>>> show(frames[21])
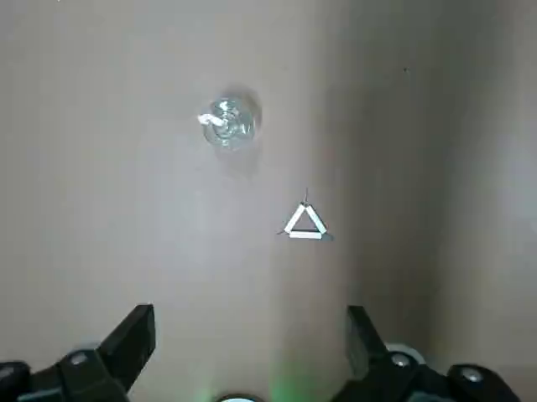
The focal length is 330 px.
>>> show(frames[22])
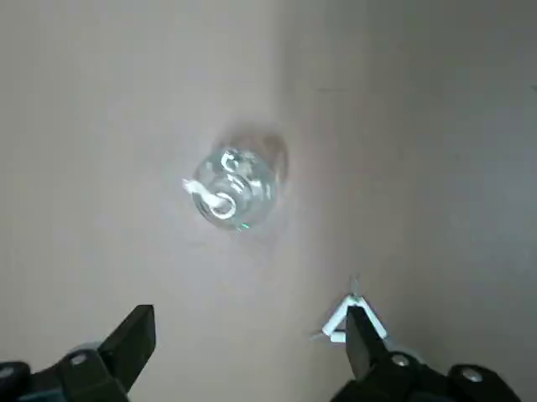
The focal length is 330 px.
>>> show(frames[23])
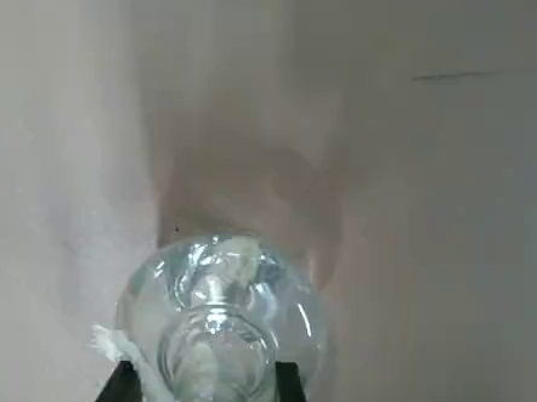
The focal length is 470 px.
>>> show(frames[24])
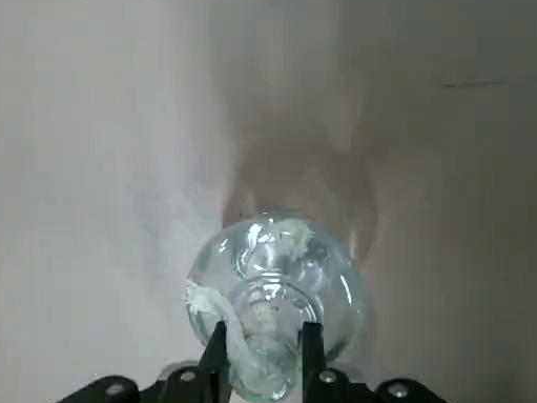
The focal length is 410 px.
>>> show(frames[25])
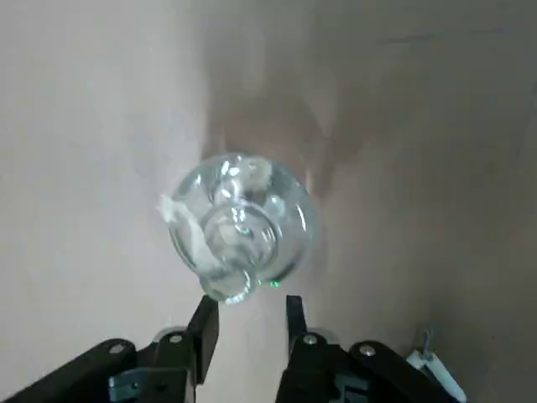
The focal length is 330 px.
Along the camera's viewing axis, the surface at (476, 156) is 19.4 centimeters out.
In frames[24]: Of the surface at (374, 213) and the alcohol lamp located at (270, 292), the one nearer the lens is the alcohol lamp located at (270, 292).
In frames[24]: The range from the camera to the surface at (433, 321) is 22.0 centimeters.
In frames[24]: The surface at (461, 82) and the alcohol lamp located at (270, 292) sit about 12.8 centimeters from each other.
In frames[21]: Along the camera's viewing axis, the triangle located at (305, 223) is 57.7 centimeters out.
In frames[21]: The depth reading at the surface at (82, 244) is 59.5 centimeters.
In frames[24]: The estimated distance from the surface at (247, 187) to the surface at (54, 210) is 10.6 centimeters.
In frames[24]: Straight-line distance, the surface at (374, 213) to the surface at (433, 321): 7.3 centimeters.
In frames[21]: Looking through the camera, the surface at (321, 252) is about 59.1 centimeters away.
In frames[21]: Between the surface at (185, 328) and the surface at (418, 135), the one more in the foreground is the surface at (418, 135).
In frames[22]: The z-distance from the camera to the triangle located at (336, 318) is 38.2 centimeters.
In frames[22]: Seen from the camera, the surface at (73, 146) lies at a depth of 34.6 centimeters.
